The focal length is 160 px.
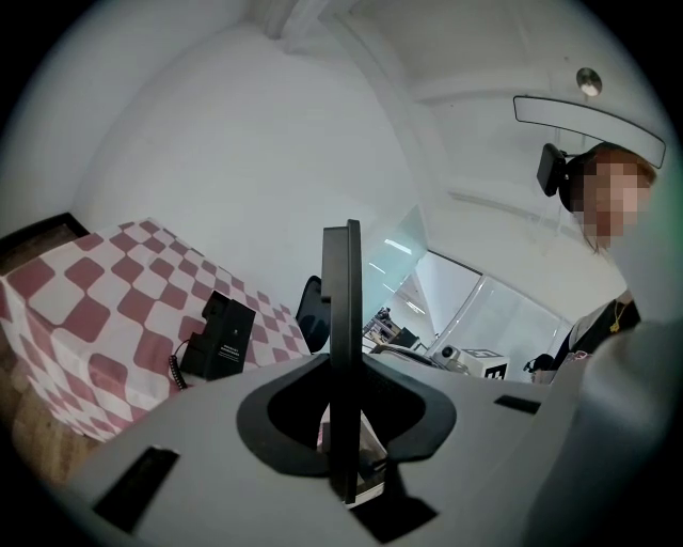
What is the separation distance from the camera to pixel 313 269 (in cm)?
146.4

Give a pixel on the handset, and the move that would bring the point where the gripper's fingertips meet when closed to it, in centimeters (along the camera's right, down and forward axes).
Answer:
[220,338], offset (-25.1, 7.4, 15.6)

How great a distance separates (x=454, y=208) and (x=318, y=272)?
7.246 ft

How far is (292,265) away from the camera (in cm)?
134.7

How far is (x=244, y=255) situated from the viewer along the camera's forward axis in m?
1.11

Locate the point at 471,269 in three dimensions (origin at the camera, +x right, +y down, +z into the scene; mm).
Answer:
(1563, -58, 1638)

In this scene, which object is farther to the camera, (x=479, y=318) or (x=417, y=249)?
(x=417, y=249)

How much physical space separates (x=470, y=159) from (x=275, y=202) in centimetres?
227.3

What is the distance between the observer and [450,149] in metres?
1.49

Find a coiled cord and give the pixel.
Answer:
(176, 368)

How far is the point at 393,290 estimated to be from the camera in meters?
2.19

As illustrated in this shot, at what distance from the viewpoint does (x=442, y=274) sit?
2162mm

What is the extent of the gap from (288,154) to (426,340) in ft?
11.96

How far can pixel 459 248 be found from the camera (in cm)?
180.5

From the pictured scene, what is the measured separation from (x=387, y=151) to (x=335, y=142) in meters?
0.55

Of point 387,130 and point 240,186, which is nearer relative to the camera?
point 240,186

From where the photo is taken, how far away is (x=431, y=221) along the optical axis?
207.8 centimetres

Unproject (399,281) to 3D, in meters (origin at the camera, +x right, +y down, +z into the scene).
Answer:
(0.811, 0.097, 2.170)

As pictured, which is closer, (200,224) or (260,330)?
(260,330)
